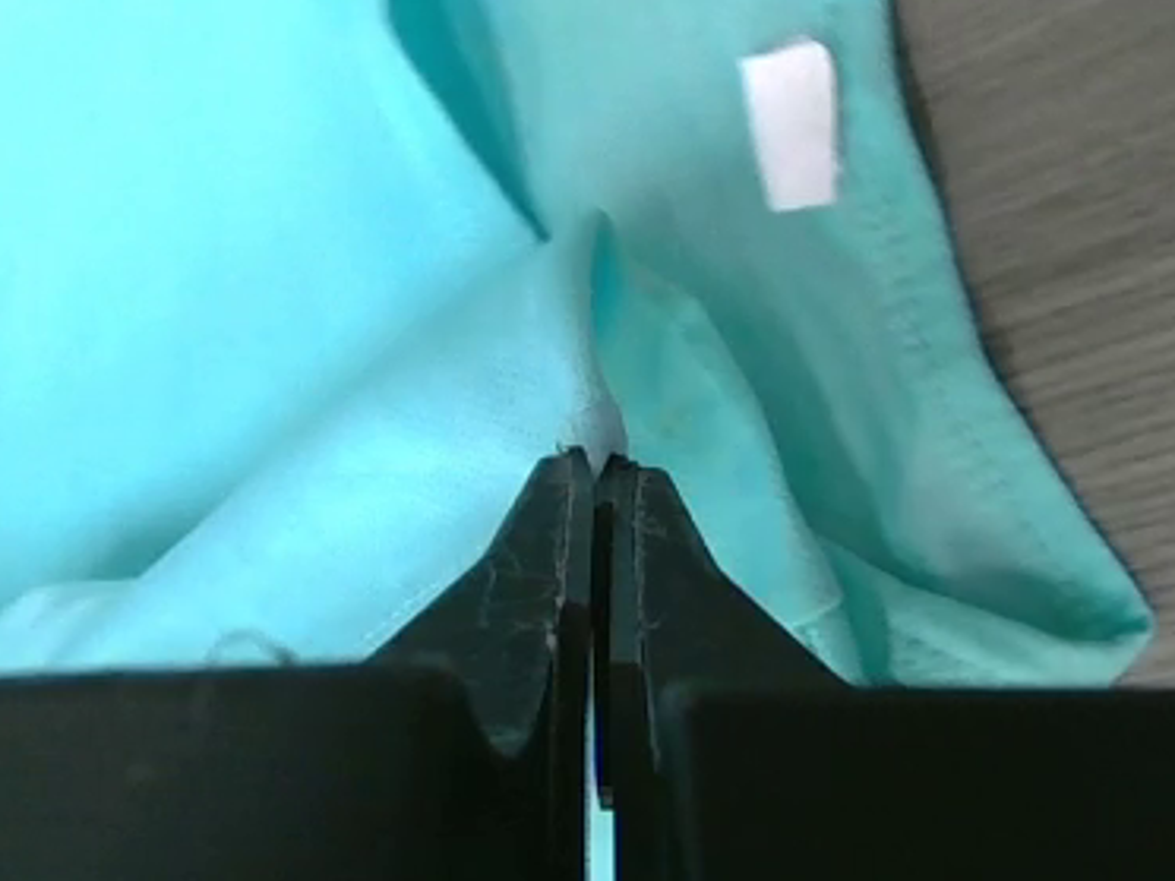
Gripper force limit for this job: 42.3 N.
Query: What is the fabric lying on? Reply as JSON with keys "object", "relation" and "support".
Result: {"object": "turquoise fabric", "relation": "on", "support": "grey-brown wood-like surface"}
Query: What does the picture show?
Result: A black two-fingered gripper pinches a piece of turquoise fabric lying on a grey-brown, wood-like surface.
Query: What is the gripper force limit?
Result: The gripper force limit is 42.3 N.
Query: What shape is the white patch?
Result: Roughly rectangular
